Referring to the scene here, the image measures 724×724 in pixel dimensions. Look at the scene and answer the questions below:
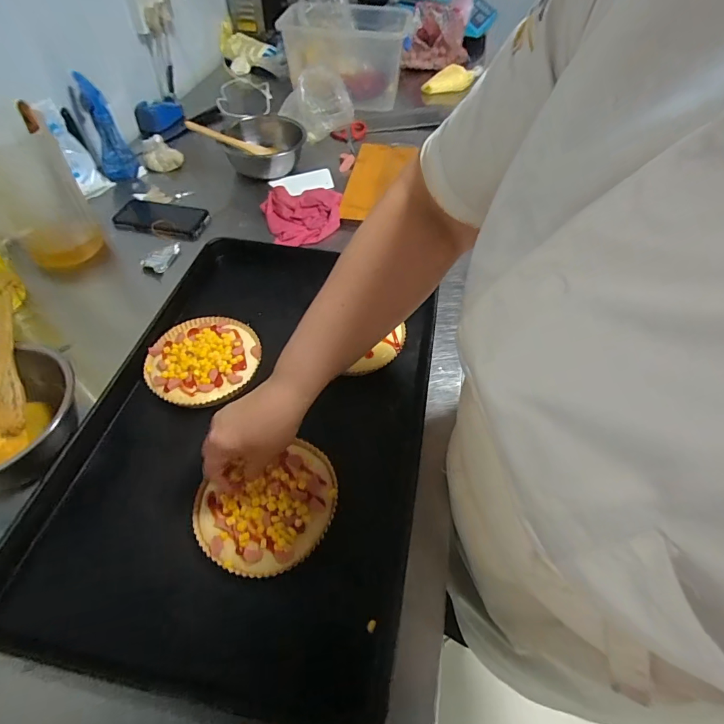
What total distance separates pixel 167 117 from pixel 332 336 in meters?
0.959

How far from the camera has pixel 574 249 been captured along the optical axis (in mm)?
192

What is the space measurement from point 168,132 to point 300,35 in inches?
15.13

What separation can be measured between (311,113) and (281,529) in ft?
2.763

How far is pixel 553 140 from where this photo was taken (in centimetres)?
20.9

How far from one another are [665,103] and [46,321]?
82.3 centimetres

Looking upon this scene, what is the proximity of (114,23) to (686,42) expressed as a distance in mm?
1200

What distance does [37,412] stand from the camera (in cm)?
51.3

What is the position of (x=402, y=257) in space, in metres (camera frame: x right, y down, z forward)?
(0.034, -0.088, 0.357)

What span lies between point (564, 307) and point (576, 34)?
0.131 meters

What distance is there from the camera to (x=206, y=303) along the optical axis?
0.637 m

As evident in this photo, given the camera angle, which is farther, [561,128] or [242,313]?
[242,313]

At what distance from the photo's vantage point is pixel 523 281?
8.61 inches

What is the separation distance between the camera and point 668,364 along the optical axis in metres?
0.161

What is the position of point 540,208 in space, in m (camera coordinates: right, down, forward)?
(0.090, -0.078, 0.213)

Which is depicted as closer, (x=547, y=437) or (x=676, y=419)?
(x=676, y=419)

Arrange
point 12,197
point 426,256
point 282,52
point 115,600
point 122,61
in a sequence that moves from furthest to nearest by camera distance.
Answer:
1. point 282,52
2. point 122,61
3. point 12,197
4. point 115,600
5. point 426,256

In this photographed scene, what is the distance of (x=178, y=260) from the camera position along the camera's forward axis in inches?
28.87

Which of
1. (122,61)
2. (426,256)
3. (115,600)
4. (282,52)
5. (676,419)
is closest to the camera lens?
(676,419)

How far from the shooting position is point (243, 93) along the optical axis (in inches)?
43.43

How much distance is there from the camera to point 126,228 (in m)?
0.761

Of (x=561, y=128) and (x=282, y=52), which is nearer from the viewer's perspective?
(x=561, y=128)

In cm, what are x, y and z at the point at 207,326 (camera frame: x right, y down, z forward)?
(-21.9, -5.0, 60.1)
